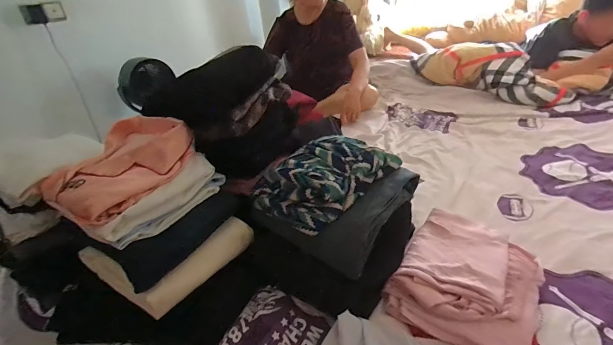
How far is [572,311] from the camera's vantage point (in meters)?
0.58

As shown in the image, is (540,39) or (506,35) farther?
(506,35)

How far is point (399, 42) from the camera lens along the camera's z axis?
2185 mm

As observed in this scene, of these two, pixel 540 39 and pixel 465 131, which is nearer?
pixel 465 131

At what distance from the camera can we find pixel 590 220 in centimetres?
77.2

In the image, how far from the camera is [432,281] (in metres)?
0.59

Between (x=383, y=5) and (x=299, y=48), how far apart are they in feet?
3.78

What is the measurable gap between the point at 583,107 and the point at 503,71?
1.026ft

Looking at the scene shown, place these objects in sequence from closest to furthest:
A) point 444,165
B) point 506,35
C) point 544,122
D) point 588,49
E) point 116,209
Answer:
point 116,209 < point 444,165 < point 544,122 < point 588,49 < point 506,35

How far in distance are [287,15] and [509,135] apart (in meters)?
1.04

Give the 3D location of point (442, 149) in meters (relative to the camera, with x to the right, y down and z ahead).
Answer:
(0.453, -0.078, 1.109)

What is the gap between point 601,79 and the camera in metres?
1.26

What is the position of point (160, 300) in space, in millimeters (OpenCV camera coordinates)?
(-237, 208, 540)

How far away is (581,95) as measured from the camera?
50.49 inches

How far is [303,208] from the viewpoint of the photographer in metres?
0.59

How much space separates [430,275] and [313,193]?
0.26 metres

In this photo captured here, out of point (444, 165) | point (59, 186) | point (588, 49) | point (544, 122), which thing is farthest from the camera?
point (588, 49)

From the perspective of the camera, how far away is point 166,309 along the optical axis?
0.55 m

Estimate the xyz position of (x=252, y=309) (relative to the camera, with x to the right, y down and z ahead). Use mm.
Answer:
(-103, 260, 629)

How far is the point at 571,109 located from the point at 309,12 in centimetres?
112.1

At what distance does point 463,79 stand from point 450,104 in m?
0.13

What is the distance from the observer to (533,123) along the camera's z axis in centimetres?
117.8

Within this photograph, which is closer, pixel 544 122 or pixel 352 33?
pixel 544 122
